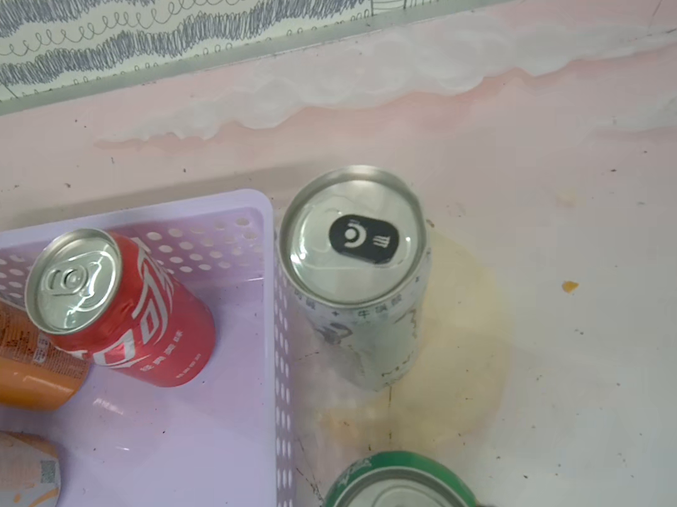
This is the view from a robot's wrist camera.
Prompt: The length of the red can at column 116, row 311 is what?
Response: roughly 117mm

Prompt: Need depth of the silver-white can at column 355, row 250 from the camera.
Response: roughly 152mm

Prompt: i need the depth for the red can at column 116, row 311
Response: roughly 208mm

